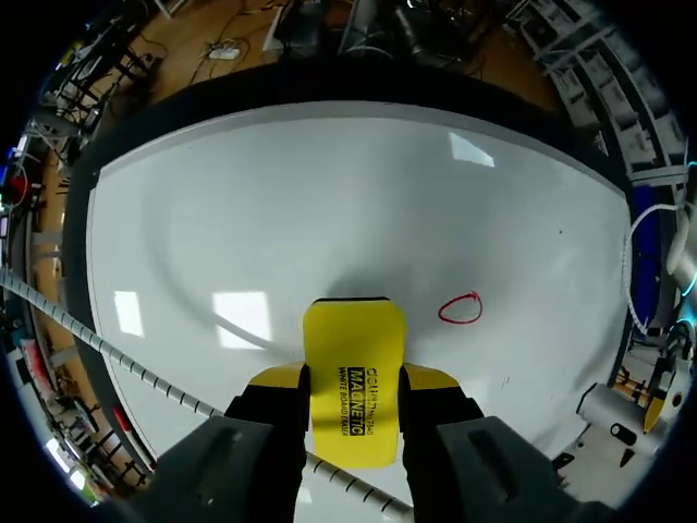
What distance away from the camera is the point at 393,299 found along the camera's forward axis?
15.2 centimetres

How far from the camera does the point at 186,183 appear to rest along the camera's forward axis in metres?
0.13

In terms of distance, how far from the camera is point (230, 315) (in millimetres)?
143

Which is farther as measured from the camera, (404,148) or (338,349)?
(404,148)

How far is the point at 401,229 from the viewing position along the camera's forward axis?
0.15m

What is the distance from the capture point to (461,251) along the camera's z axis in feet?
0.51

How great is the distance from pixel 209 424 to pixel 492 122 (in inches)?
10.44

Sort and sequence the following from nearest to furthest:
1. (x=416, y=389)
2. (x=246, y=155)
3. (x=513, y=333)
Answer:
(x=416, y=389), (x=246, y=155), (x=513, y=333)

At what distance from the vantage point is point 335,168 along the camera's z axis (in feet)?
0.47

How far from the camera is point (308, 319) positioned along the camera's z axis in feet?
0.32

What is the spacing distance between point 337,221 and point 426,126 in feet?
0.34

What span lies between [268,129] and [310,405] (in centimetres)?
17.7

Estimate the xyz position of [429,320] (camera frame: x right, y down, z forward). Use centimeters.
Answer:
(5.4, 3.9, 15.6)

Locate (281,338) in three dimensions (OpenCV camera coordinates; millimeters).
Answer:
(-50, 49, 147)

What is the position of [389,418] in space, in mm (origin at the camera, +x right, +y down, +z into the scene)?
(17, 74, 93)

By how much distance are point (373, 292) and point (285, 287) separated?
0.06 meters

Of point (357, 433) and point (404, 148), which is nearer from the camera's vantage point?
point (357, 433)

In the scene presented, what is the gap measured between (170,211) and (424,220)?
19.2cm

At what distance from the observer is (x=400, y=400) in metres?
0.09

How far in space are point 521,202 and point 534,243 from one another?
40 mm

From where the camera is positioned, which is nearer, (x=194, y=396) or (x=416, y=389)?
(x=416, y=389)

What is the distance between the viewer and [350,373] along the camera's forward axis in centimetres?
9.6

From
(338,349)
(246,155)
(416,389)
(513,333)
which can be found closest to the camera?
(416,389)
